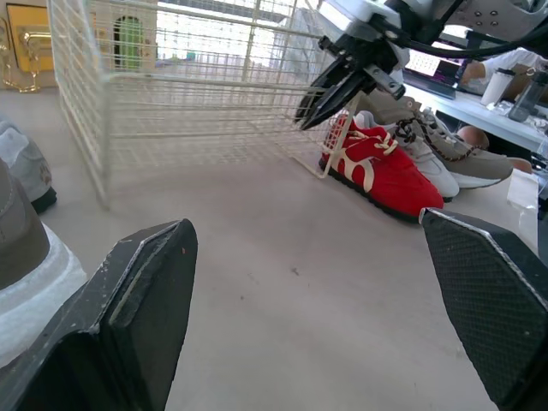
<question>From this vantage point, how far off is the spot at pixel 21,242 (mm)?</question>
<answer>approximately 154 mm</answer>
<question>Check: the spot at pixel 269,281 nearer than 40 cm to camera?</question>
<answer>yes</answer>
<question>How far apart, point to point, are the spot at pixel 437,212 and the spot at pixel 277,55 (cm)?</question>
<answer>approximately 36.4 cm</answer>
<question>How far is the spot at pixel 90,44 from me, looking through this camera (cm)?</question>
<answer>approximately 21.1 cm</answer>
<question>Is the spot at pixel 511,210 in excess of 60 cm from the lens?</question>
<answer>no</answer>
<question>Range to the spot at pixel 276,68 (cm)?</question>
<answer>approximately 40.9 cm</answer>
